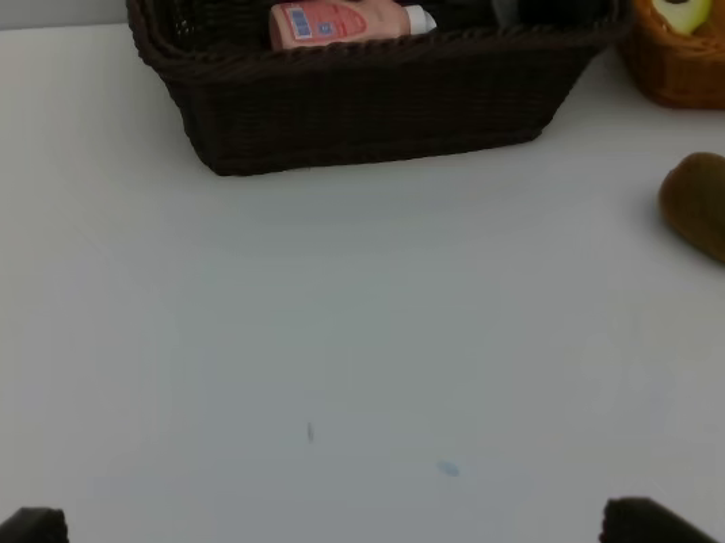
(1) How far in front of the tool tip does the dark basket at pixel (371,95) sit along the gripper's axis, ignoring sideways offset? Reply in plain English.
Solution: Looking down the gripper's axis, the fingertips are behind the dark basket by 0.41 metres.
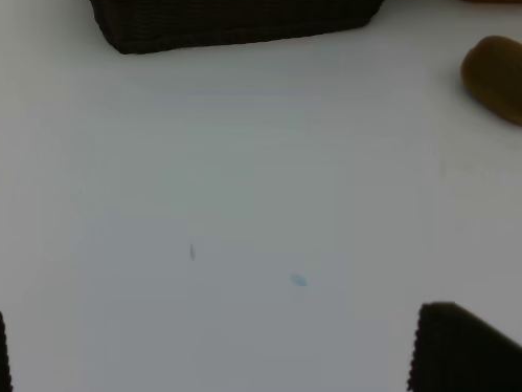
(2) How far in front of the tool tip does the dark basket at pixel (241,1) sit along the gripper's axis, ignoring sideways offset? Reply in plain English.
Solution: Looking down the gripper's axis, the fingertips are behind the dark basket by 0.42 metres.
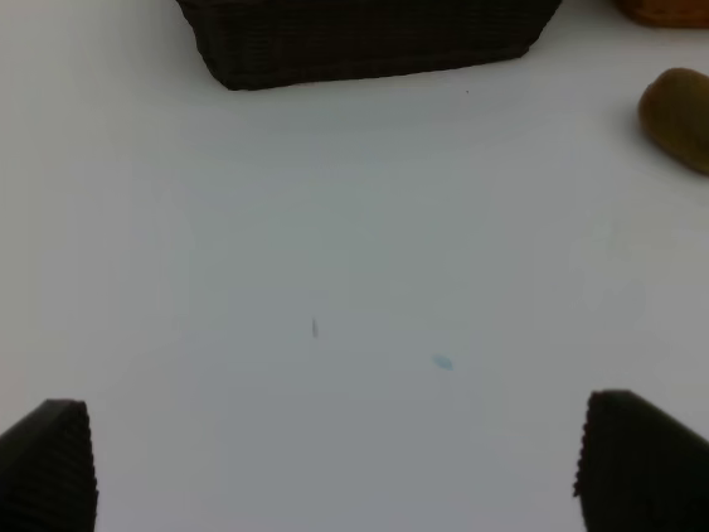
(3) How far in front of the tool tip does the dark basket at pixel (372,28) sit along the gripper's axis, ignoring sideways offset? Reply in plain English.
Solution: Looking down the gripper's axis, the fingertips are behind the dark basket by 0.42 metres.
